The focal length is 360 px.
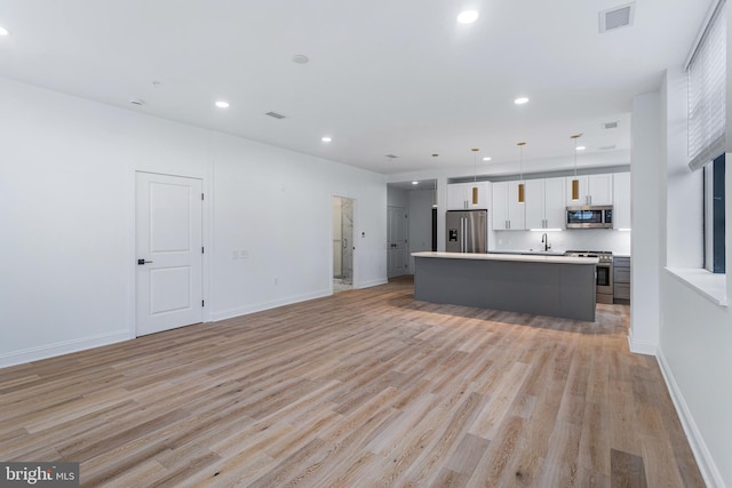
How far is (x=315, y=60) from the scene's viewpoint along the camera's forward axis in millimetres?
3189

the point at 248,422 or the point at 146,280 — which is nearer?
the point at 248,422

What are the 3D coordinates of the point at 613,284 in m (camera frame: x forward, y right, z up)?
(6.61, 4.53, -0.73)

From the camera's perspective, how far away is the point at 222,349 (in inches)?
162

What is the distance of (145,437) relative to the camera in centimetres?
234

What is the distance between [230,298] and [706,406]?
5456 mm

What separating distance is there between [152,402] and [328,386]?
1.38 meters

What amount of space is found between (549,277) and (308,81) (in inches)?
177

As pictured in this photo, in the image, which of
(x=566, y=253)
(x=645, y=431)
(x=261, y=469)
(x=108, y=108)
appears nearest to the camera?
(x=261, y=469)

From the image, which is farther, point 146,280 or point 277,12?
point 146,280

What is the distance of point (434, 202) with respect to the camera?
10781 mm

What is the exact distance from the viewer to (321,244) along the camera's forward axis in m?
7.46

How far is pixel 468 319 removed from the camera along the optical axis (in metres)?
5.44

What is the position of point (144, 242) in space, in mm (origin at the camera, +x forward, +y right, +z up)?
(4684, -2867, 15)

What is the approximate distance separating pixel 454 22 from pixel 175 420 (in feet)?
11.4

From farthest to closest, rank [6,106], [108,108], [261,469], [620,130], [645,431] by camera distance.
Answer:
1. [620,130]
2. [108,108]
3. [6,106]
4. [645,431]
5. [261,469]

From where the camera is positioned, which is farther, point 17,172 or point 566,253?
point 566,253

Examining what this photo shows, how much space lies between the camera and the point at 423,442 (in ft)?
7.44

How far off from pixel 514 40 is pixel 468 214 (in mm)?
5598

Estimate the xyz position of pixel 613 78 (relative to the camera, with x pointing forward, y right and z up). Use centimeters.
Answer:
(354, 243, 163)

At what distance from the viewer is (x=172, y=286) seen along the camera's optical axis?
16.4ft

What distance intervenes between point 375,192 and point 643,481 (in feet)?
25.1

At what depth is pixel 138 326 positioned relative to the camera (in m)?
4.63
